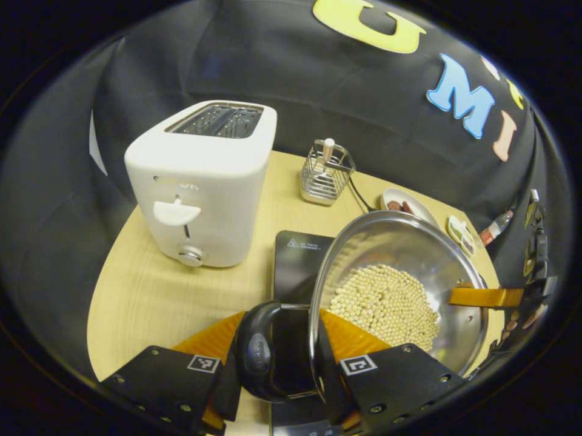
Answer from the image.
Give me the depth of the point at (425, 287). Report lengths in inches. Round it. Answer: I'd estimate 9in.
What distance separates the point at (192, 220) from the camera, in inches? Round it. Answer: I'd estimate 6in.
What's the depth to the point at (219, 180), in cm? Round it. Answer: Somewhere near 13cm.
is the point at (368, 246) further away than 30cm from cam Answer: No
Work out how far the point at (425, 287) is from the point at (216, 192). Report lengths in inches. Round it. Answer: Roughly 12in.
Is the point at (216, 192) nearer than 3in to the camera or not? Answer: No
